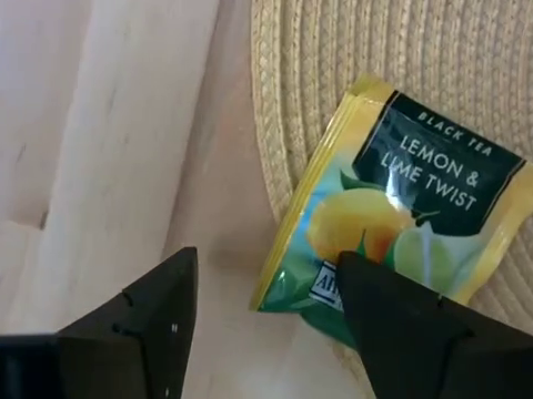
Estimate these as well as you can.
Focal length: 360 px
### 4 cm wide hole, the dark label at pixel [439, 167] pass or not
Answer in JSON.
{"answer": true}

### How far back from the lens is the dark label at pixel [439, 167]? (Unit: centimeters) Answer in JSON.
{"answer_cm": 9.7}

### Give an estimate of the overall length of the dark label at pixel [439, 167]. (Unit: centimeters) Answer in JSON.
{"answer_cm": 4.1}

